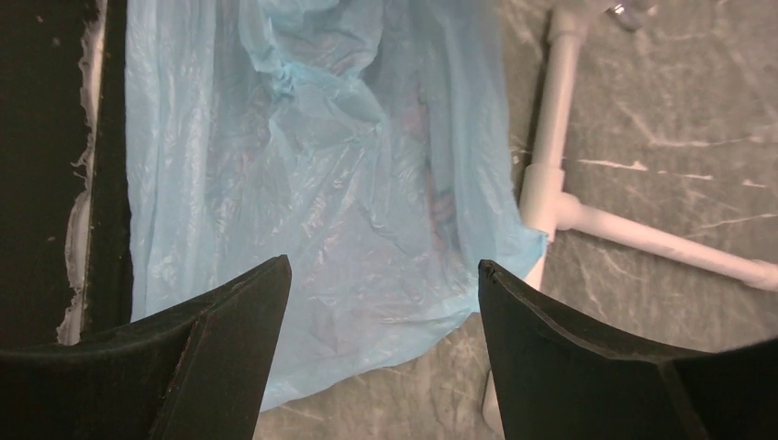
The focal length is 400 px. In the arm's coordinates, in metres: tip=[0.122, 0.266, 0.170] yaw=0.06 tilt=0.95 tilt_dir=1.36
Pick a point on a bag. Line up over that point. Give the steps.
Bag: pixel (316, 107)
Going straight down, the gripper lands at: (330, 254)
Gap right in the picture ≈ -0.010 m
Gap up in the picture ≈ 0.087 m
Picture right, in the arm's axes = (cos(yaw), sin(yaw)) = (cos(0.06), sin(0.06)) = (0.998, 0.060)
Picture up, in the arm's axes = (-sin(yaw), cos(yaw)) = (-0.060, 0.998)
Move = gap right · picture right + gap up · picture up = -0.010 · (0.998, 0.060) + 0.087 · (-0.060, 0.998) = (-0.015, 0.086) m
New position = tip + move = (0.122, 0.266) + (-0.015, 0.086) = (0.107, 0.352) m
Distance to move = √((-0.015)² + 0.086²) = 0.087 m
Already lined up (within 0.02 m)? 0.087 ≥ 0.02, so no
